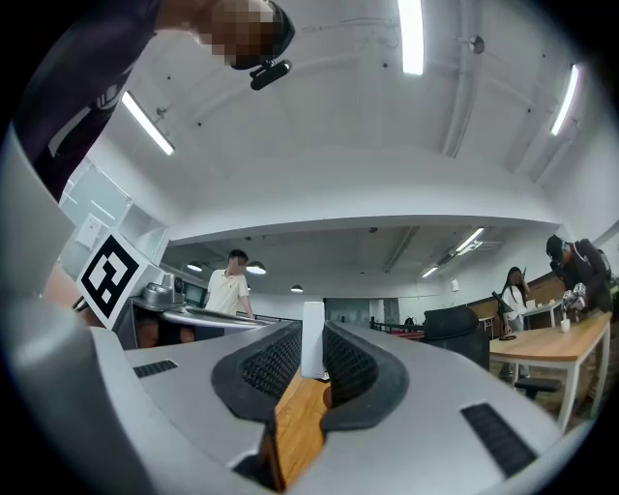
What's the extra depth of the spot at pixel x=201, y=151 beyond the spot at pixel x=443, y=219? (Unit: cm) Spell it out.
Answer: Ninety-five centimetres.
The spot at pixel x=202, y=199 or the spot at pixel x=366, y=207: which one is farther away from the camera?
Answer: The spot at pixel x=202, y=199.
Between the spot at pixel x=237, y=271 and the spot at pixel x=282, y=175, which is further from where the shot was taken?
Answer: The spot at pixel x=282, y=175.
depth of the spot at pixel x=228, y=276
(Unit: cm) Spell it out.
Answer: One hundred forty-five centimetres.
